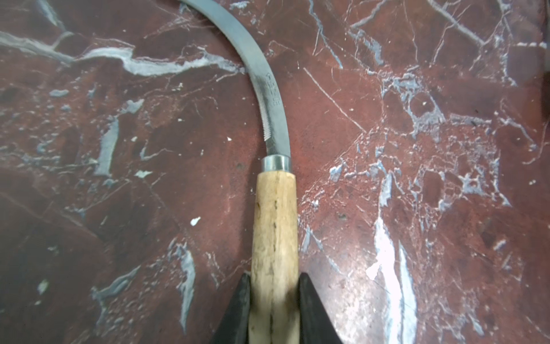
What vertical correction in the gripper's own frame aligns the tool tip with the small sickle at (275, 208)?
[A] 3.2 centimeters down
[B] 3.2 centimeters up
B

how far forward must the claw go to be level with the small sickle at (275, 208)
1.2 centimeters

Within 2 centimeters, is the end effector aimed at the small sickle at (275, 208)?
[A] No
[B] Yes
A

